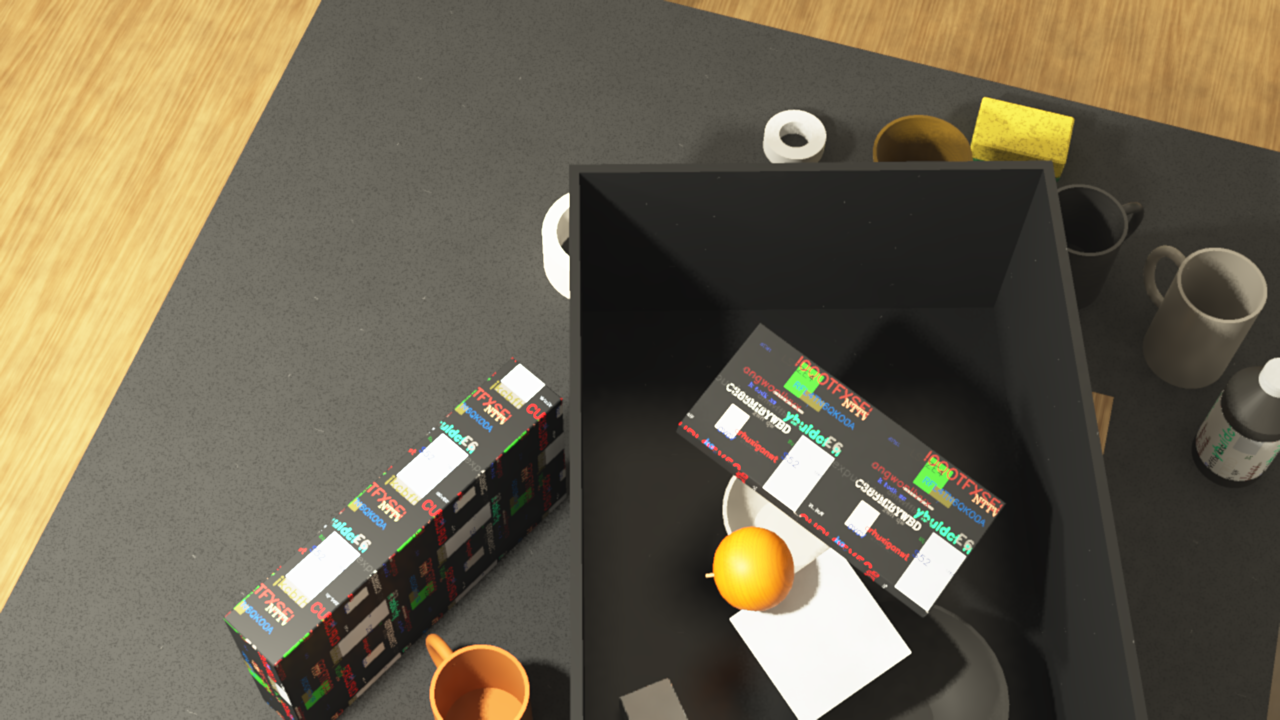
How far from the camera would you say the box at (405, 549) is? Answer in a sentence.
Answer:
Measured from the camera, the box at (405, 549) is 1.34 meters away.
How far does the camera sit from the spot at pixel (1087, 291)? Answer in a sentence.
Answer:
From where the picture was taken, the spot at pixel (1087, 291) is about 1.63 meters away.
Less than 3 meters from the camera: is that where the sponge at (1021, 134) is?
Answer:
yes
Is the distance from the camera to the spot at pixel (1026, 415) smaller than the distance from the camera to the spot at pixel (149, 322)?
Answer:
yes
